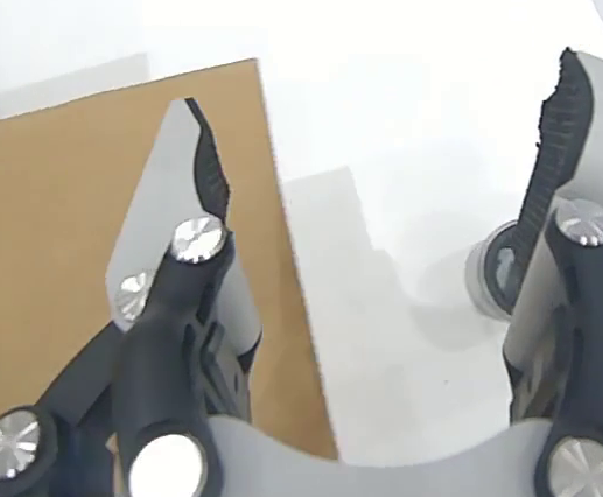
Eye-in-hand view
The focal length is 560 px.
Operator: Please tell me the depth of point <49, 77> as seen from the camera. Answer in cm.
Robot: It's about 41.9 centimeters away.
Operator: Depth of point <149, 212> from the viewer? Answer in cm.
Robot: The camera is 10.2 centimeters from point <149, 212>.
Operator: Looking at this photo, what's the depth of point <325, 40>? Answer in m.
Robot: Roughly 0.380 meters from the viewpoint.
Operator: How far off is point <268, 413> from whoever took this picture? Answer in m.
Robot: Point <268, 413> sits about 0.187 meters away.
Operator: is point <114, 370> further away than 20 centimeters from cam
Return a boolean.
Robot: False
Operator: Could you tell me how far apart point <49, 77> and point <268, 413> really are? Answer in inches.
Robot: About 13.3 inches.
